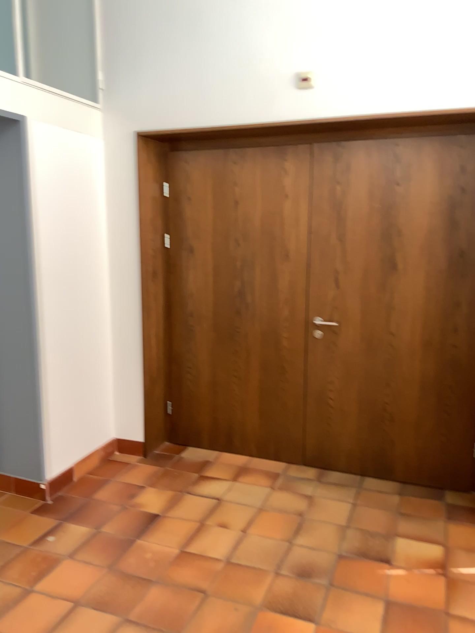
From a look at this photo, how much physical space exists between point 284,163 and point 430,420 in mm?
1838

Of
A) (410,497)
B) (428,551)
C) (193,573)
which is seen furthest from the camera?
(410,497)

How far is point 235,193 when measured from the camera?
3.45 meters

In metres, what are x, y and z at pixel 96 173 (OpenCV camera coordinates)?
(-0.93, -0.90, 3.47)

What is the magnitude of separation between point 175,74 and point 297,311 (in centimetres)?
165

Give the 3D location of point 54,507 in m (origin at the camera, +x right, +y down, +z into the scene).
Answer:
(-1.04, 1.13, 3.00)

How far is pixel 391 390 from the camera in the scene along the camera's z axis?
10.8 feet

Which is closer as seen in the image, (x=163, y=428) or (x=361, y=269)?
(x=361, y=269)

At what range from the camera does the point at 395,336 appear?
3.23 m

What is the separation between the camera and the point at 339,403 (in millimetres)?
3420

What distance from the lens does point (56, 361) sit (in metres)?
3.19

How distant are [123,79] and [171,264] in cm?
123

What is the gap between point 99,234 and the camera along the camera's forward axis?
3547mm

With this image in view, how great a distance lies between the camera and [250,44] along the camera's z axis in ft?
9.91

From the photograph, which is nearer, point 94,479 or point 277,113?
point 277,113

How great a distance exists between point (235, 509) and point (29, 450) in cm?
125

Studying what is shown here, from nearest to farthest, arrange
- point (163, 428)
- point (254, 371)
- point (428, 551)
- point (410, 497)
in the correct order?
point (428, 551) < point (410, 497) < point (254, 371) < point (163, 428)

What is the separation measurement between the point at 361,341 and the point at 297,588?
4.96 ft

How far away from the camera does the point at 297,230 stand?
11.0 ft

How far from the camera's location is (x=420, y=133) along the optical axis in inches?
118

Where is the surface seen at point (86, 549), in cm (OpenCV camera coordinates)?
(-75, 120, 262)

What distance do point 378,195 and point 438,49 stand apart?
81cm

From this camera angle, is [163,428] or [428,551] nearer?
[428,551]
